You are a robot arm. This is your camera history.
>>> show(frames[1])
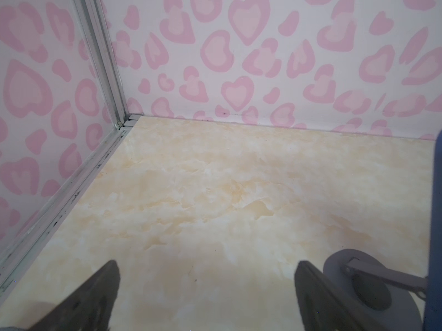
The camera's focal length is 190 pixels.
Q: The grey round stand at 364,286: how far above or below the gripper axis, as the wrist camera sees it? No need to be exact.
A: Around 105 mm down, I think.
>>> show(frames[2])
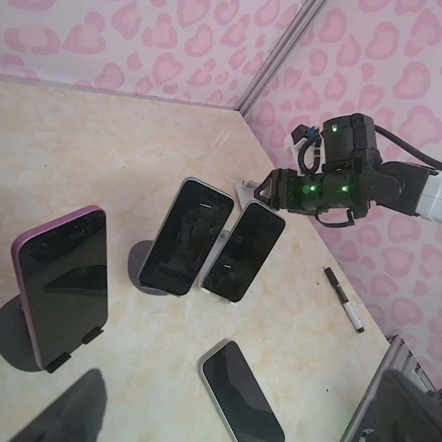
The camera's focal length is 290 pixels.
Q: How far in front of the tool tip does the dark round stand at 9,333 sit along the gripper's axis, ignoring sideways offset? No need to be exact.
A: 161 mm or so.
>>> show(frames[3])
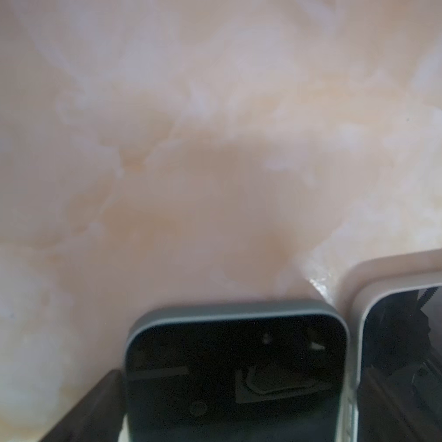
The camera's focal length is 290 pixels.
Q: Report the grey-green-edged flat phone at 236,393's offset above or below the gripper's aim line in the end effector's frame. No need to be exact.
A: 3 mm down in the wrist view.
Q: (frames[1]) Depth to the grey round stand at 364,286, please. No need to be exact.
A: About 194 mm from the camera.
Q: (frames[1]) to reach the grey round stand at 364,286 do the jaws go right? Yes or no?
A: yes
